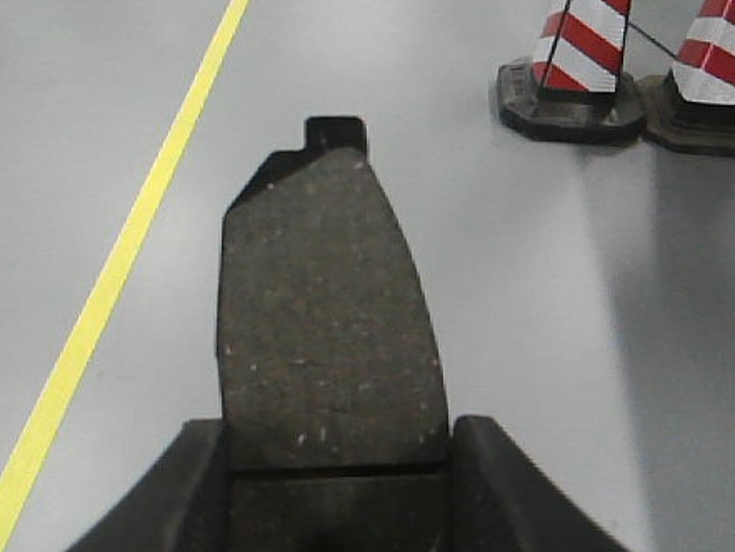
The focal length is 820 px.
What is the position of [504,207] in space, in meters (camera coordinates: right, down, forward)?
(0.312, -0.156, 1.898)

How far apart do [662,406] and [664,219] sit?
57.1 cm

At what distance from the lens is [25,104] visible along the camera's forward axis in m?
2.14

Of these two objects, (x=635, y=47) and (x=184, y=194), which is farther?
(x=635, y=47)

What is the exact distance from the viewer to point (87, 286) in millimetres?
1629

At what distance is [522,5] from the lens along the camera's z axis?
274.9cm

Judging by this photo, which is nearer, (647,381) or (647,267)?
(647,381)

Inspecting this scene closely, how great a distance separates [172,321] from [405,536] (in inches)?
58.25

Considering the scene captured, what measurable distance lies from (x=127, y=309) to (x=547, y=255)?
876mm

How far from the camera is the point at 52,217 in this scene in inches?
70.38

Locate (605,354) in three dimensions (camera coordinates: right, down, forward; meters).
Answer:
(0.446, 0.148, 1.566)

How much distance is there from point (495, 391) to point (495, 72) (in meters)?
1.22

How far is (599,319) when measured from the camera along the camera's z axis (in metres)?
1.64

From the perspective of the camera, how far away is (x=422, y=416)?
0.13 meters

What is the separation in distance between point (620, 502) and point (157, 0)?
2122 mm

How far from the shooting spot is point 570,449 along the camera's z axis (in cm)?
139.6

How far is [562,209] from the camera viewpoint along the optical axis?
1.90 meters

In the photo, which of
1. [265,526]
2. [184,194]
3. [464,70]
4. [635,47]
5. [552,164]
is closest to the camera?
[265,526]

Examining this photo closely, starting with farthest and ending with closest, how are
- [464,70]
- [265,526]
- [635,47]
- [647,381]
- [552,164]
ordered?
1. [635,47]
2. [464,70]
3. [552,164]
4. [647,381]
5. [265,526]

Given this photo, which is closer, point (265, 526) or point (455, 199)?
point (265, 526)

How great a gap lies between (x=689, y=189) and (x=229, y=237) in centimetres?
202.3

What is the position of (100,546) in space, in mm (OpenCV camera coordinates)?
(-29, 29, 89)

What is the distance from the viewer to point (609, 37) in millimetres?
2037
